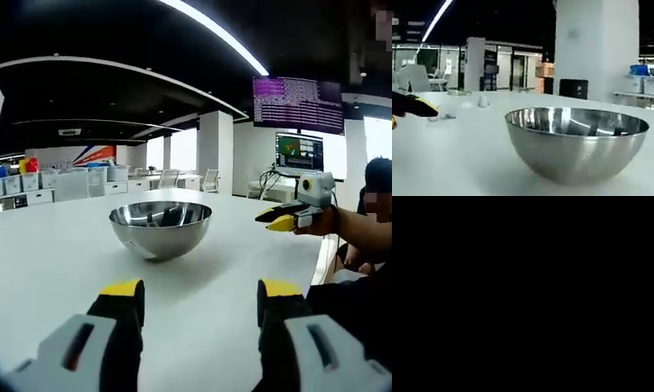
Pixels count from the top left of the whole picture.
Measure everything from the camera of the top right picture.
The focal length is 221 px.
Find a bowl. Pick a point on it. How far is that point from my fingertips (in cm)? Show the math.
Where the fingertips would meet: pixel (566, 190), depth ~ 12.8 cm
Bowl: pixel (576, 142), depth ~ 21.4 cm
Ahead = object depth - fingertip depth = 21.4 - 12.8 = 8.6 cm
Right of the fingertips ~ 1.7 cm
Down from the fingertips ~ -1.5 cm
Total distance = sqrt(ahead**2 + right**2 + down**2) = sqrt(8.6**2 + 1.7**2 + (-1.5)**2) = 8.9 cm
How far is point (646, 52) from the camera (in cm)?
635.4
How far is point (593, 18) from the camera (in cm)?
310.7
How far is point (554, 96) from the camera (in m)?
1.704
